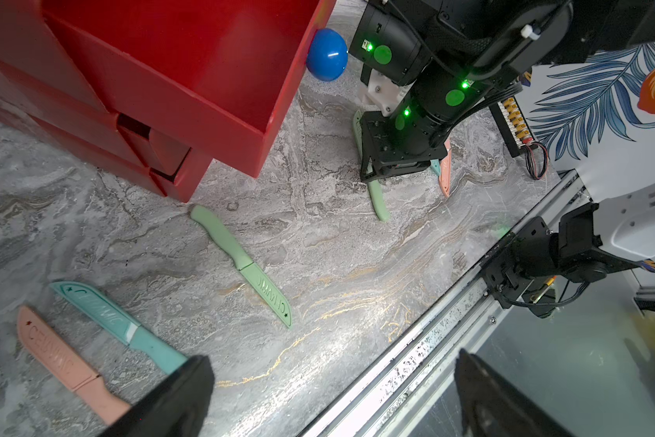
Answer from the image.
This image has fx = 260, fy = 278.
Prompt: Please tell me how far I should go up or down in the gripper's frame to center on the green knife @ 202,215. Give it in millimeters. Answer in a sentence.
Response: In the gripper's frame, the vertical correction needed to align with the green knife @ 202,215 is 42 millimetres down.

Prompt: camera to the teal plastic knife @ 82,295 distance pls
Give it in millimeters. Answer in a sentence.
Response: The teal plastic knife @ 82,295 is at a depth of 249 millimetres.

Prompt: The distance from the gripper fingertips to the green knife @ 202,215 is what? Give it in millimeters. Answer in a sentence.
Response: Right now, the green knife @ 202,215 is 264 millimetres from the gripper tips.

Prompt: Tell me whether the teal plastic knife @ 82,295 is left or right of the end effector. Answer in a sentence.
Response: To reach the teal plastic knife @ 82,295, the hand has to go left.

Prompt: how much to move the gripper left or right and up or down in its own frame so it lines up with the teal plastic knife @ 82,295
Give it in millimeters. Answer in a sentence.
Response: The in-plane displacement from the gripper axis to the teal plastic knife @ 82,295 amounts to 241 millimetres to the left and 83 millimetres down.

